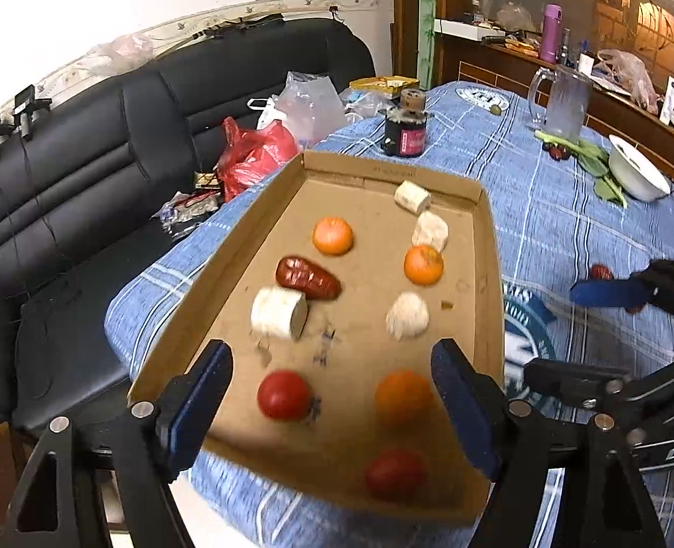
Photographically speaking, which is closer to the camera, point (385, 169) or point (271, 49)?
point (385, 169)

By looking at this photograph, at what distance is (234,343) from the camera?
21.6 centimetres

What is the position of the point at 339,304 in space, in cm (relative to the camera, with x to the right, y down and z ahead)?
(0.2, 2.3, 23.9)

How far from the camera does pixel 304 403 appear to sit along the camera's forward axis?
0.568ft

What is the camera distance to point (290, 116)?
0.78 metres

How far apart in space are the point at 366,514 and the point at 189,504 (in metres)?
0.88

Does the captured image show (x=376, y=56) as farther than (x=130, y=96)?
Yes

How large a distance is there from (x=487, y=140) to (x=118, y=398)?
0.91m

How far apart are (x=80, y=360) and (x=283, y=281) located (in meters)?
0.72

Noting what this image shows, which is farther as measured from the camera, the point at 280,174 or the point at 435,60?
the point at 435,60

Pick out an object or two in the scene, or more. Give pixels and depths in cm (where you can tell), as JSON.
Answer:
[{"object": "black jar", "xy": [405, 125], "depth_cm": 37.0}, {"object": "dark red date", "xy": [307, 279], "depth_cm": 22.5}, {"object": "blue plaid cloth", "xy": [556, 208], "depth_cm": 32.4}, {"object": "cardboard tray", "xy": [487, 249], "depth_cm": 25.3}, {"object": "glass pitcher", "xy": [562, 99]}, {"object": "pale cylinder chunk", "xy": [279, 314], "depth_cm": 19.8}]

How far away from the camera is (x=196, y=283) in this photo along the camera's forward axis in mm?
208

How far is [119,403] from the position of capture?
0.58 metres

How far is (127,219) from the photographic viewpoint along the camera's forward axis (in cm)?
84.3

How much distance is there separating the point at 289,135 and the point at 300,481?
79.8 cm

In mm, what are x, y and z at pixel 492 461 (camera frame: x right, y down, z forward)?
(38, 47, 63)

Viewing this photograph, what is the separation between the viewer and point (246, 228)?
0.858 ft

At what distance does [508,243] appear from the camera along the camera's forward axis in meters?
0.29
